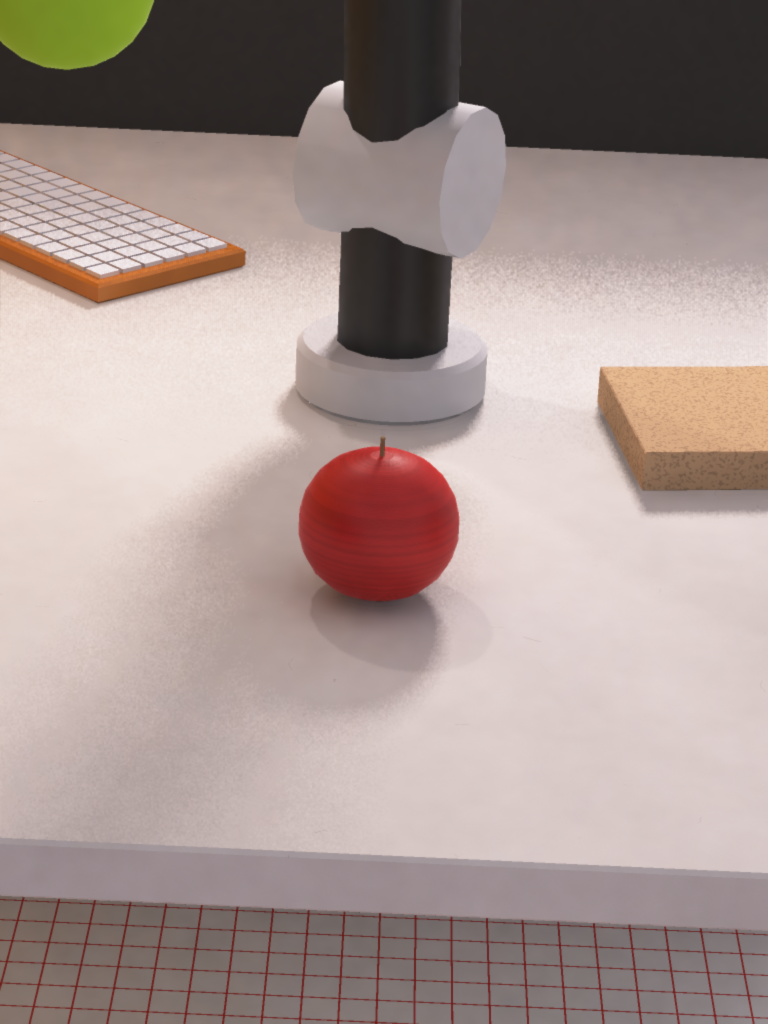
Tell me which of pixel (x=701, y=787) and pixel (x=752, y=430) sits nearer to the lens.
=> Pixel (x=701, y=787)
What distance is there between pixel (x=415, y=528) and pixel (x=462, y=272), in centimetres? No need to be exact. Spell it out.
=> Fifty-six centimetres
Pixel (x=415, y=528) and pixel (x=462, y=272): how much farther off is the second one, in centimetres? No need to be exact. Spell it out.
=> Fifty-two centimetres
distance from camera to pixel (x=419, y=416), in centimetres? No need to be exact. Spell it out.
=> One hundred sixty centimetres
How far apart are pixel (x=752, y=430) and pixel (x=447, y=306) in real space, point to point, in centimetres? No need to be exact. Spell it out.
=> Twenty centimetres
